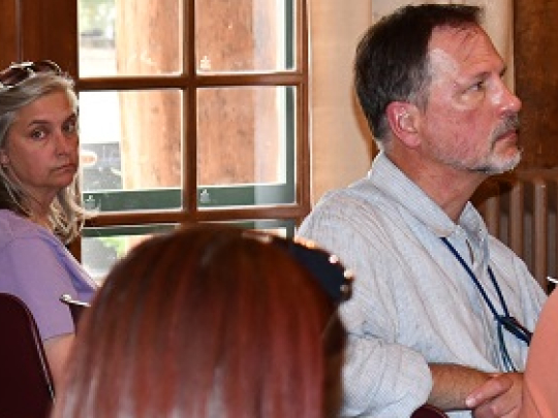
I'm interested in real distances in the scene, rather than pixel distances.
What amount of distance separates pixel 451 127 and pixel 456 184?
12 centimetres

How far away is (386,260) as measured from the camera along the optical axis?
144 inches

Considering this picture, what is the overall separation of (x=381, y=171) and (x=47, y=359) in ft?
2.96

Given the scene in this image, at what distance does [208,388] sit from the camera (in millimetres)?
1287

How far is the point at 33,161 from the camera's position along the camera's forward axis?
182 inches

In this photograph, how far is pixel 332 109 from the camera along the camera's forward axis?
5561mm

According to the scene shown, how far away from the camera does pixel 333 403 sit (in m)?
1.44

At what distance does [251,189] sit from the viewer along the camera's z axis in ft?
18.9

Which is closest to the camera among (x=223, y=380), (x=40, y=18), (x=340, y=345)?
(x=223, y=380)

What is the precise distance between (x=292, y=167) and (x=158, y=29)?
2.11 feet

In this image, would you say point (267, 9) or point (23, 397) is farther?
point (267, 9)

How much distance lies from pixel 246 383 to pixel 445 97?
2.67 metres

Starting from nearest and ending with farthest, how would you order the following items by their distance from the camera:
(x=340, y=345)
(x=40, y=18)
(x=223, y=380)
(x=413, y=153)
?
(x=223, y=380), (x=340, y=345), (x=413, y=153), (x=40, y=18)

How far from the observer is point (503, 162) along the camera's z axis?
391cm

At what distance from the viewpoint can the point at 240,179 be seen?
5.75 meters

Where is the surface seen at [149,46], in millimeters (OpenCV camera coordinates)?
(-407, -508, 5581)

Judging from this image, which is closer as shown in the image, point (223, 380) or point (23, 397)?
point (223, 380)

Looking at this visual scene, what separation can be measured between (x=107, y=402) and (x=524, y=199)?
4.71m

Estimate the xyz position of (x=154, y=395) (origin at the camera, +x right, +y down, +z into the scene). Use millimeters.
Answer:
(-91, 136, 1286)

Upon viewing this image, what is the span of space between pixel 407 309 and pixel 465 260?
24 centimetres

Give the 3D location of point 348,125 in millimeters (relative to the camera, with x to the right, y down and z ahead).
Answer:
(216, -260, 5569)

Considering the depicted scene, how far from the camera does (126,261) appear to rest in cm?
138
